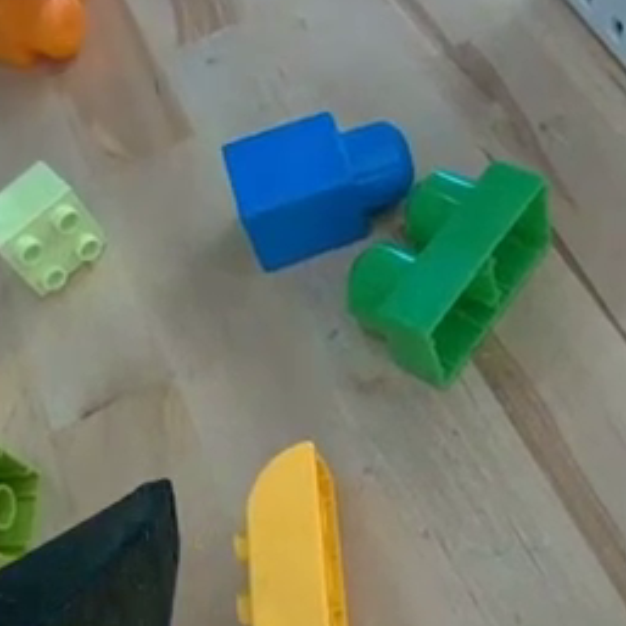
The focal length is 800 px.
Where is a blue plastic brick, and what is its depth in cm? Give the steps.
Location: (317, 176)
Opposite edges: (240, 210), (411, 153)
Apparent size = sqrt((411 - 240)**2 + (210 - 153)**2) = 180 px
Actual size ~ 5.8 cm
Depth = focal length * actual size / apparent size = 800 * 5.8 / 180 = 25.8 cm
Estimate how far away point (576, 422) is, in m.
0.24
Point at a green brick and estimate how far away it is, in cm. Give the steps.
Location: (432, 293)
Opposite edges: (387, 344), (517, 167)
Apparent size = sqrt((517 - 387)**2 + (344 - 167)**2) = 220 px
Actual size ~ 6.6 cm
Depth = focal length * actual size / apparent size = 800 * 6.6 / 220 = 24.0 cm
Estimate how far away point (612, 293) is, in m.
0.25
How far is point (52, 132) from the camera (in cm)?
31.9
